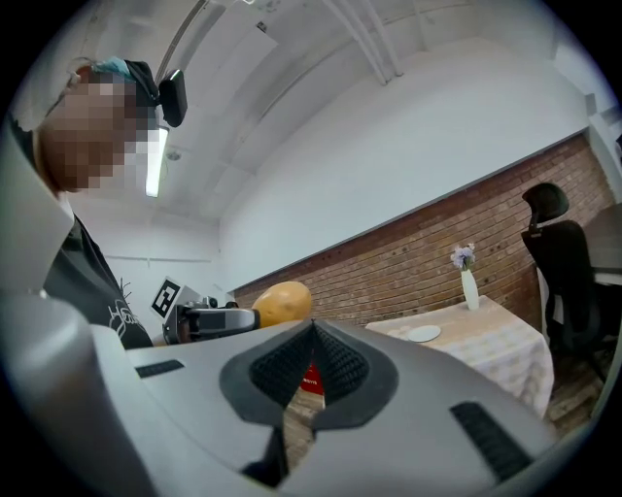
Question: What distance separates the surface at (x=371, y=185) from the surface at (x=201, y=310)? Tell me briefly.
Answer: approx 124.6 centimeters

Question: Who's farther from the camera here, the surface at (x=182, y=271) or the surface at (x=397, y=317)? Answer in a sentence.
Answer: I think the surface at (x=182, y=271).

Question: what is distance of the plate to the camera
Tell me briefly. If something is missing from the image, reply "none".
Answer: 53.8 centimeters, roughly.

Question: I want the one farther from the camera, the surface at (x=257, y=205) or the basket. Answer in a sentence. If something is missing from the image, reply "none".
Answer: none

